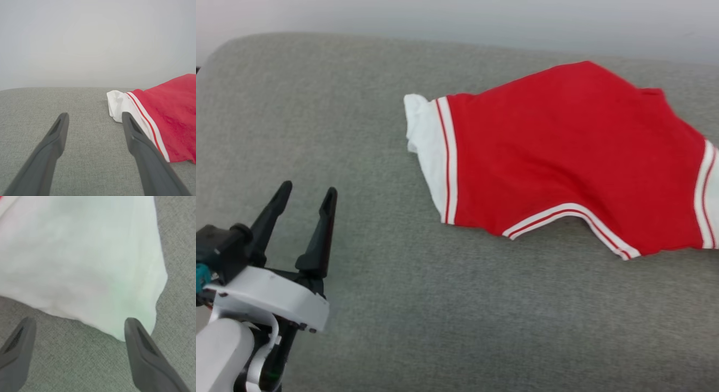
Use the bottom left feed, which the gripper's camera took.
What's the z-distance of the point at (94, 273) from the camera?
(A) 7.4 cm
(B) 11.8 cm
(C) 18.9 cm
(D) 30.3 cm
B
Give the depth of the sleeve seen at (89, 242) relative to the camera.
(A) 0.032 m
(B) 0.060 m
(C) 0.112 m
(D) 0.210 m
C
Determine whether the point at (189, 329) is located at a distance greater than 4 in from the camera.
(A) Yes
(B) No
A
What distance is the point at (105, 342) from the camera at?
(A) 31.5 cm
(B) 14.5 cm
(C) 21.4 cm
B
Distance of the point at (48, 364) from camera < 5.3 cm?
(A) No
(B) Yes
A
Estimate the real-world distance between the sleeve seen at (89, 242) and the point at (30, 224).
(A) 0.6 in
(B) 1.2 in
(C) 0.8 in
B
